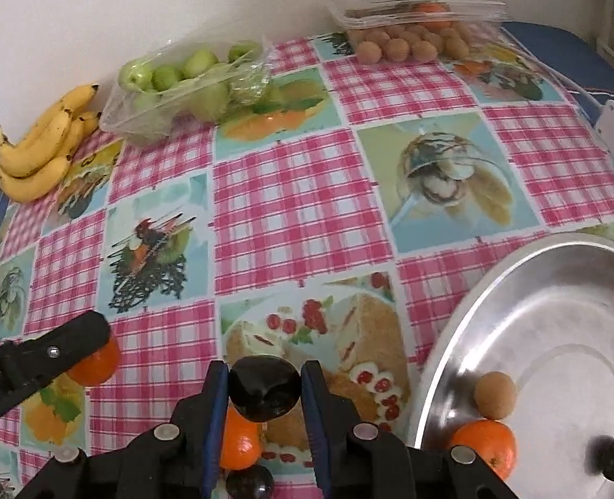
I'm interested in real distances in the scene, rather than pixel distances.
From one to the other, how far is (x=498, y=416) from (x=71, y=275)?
0.370 m

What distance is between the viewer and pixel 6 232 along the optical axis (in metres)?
0.352

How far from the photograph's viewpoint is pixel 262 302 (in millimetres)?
212

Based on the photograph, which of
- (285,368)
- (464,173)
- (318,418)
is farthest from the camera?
(464,173)

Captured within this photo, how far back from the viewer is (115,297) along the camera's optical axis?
24.3 centimetres

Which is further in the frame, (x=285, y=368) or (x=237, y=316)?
(x=237, y=316)

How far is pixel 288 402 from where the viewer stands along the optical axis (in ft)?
0.369

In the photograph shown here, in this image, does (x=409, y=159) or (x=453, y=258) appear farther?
(x=409, y=159)

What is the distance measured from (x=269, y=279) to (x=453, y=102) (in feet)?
0.747

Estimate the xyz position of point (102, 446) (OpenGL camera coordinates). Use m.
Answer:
(-0.155, -0.151, -0.183)

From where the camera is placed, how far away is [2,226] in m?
0.366

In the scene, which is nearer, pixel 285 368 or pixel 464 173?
pixel 285 368

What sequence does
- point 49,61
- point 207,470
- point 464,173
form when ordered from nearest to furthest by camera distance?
point 207,470
point 464,173
point 49,61

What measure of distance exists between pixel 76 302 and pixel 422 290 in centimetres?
29.5

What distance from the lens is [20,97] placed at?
0.315 m

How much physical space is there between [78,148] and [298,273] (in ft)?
1.329

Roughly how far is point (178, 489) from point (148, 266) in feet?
0.730

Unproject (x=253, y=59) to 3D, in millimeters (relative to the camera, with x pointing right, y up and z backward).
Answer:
(-42, 176, -261)

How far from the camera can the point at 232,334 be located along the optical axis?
0.679 ft

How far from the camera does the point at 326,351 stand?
0.191m

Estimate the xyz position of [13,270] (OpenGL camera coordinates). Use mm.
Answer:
(-381, -15, -301)

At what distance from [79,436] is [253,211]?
0.239m

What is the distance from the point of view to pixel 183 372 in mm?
201
